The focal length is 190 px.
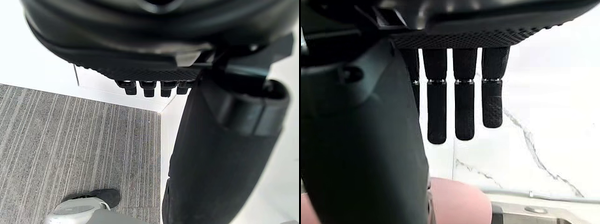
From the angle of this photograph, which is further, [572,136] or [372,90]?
[572,136]

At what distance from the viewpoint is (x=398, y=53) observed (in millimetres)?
65

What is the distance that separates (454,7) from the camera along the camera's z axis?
0.05m

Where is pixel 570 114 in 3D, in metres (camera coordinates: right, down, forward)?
(0.258, 0.004, 0.415)

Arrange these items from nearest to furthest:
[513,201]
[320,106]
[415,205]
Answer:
1. [320,106]
2. [415,205]
3. [513,201]

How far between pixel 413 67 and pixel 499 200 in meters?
0.36

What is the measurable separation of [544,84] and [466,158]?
0.813 feet

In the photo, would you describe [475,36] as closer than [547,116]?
Yes

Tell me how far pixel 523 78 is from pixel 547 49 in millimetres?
97

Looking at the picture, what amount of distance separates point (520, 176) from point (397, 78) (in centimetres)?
40.1

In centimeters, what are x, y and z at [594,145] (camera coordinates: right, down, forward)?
(29.1, 6.8, 39.2)

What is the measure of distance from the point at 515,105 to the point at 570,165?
159 millimetres

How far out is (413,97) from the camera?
7.2 cm

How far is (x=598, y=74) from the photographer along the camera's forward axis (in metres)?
0.42

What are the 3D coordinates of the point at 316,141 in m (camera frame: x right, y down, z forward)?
(-0.031, 0.007, 0.046)

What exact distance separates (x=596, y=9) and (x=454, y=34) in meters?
0.59

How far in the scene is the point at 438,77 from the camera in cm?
13.4

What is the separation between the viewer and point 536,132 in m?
0.42

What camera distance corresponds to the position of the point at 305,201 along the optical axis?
178 millimetres

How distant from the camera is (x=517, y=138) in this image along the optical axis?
421 millimetres

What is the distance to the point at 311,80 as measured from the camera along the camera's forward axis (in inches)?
1.66

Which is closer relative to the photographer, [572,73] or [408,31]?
[408,31]

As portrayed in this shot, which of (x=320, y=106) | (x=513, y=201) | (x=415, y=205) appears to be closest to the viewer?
(x=320, y=106)
